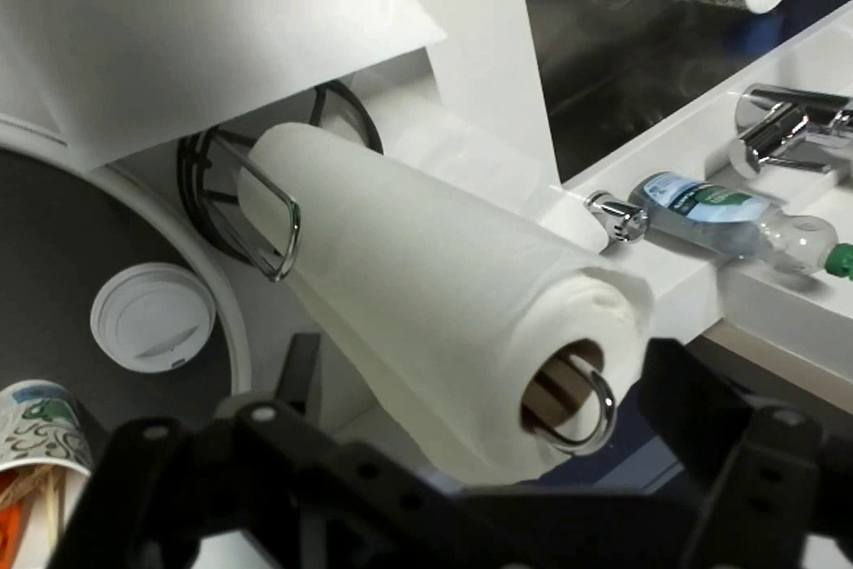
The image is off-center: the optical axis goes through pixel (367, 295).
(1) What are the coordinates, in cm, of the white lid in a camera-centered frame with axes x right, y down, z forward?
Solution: (-16.3, 1.7, 45.4)
